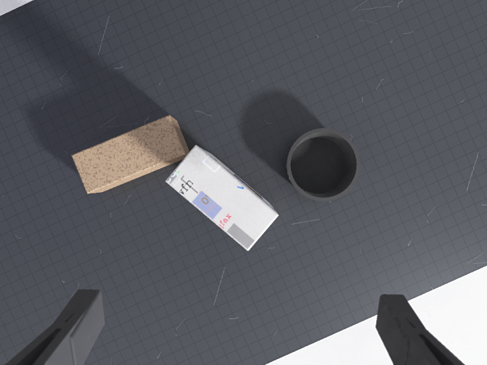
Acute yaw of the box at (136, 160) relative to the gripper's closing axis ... 23 degrees
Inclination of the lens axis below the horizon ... 89 degrees
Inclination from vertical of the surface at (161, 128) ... 90 degrees
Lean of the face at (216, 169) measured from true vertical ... 89 degrees
